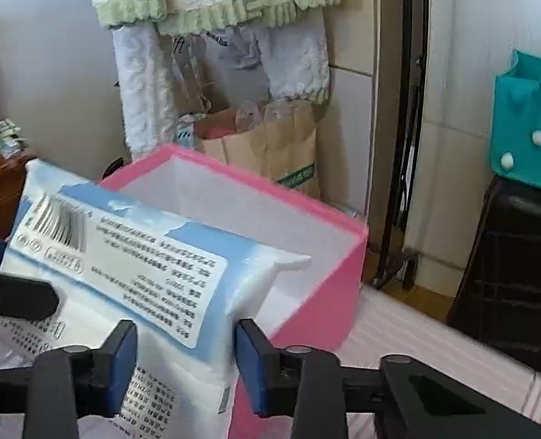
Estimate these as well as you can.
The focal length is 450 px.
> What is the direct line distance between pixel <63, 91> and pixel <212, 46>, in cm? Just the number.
49.8
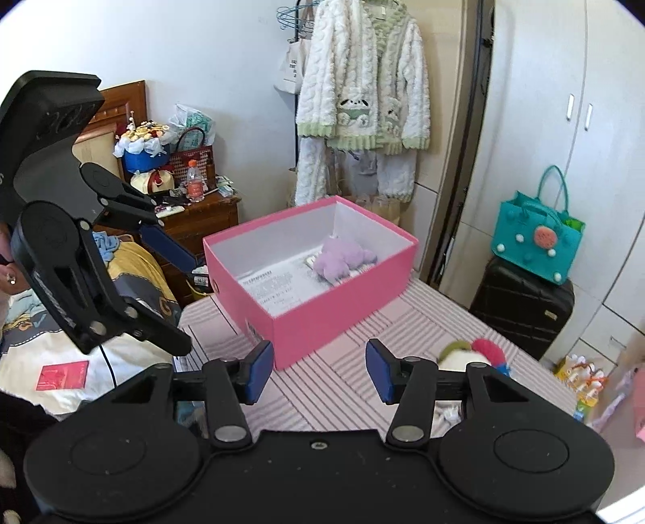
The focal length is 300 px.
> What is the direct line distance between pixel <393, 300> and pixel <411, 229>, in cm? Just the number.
104.5
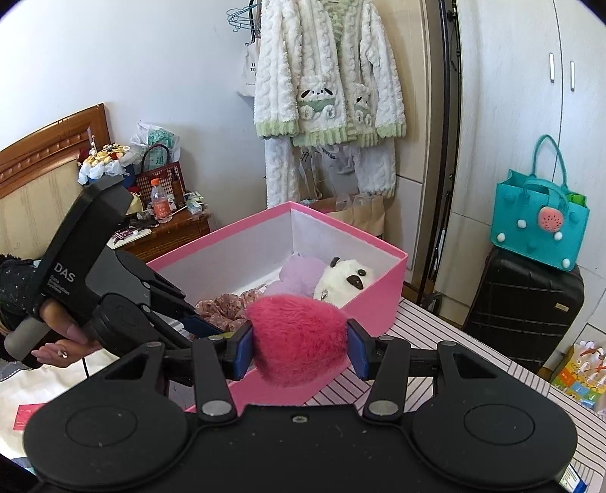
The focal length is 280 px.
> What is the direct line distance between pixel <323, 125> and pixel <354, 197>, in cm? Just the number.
39.3
